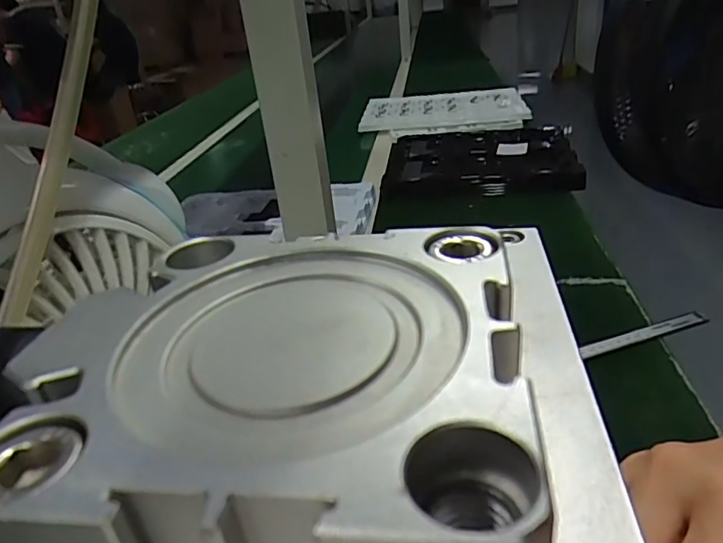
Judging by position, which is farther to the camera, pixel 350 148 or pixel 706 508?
pixel 350 148

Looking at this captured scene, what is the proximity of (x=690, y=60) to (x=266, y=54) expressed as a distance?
0.424 metres

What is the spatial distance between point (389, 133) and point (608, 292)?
723 millimetres

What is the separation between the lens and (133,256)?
32.3 centimetres

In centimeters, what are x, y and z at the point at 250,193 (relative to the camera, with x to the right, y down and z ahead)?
(-17.7, -12.4, 86.9)

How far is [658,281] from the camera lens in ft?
2.155

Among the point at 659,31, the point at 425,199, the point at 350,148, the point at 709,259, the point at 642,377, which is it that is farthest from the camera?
the point at 350,148

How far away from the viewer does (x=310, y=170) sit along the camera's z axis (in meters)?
0.455

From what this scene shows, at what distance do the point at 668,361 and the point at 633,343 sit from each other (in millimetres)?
33

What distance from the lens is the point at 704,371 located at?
2.232ft

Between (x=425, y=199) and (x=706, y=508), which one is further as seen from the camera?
(x=425, y=199)

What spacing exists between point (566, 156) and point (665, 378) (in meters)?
0.540

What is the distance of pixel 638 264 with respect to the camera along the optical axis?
0.659 meters

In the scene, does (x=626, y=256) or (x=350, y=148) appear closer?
(x=626, y=256)

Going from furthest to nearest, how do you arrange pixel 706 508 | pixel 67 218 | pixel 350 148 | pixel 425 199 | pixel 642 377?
pixel 350 148, pixel 425 199, pixel 642 377, pixel 67 218, pixel 706 508

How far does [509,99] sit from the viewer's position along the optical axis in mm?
1350

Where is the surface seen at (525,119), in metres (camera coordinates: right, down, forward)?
(0.363, -0.336, 1.195)

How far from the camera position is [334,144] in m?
1.207

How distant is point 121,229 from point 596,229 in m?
0.604

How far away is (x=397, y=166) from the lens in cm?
93.6

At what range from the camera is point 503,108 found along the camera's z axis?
4.243 ft

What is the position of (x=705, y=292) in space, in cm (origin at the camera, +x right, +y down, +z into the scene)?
(41.6, 2.5, 65.1)

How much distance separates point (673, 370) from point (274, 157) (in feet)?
1.258
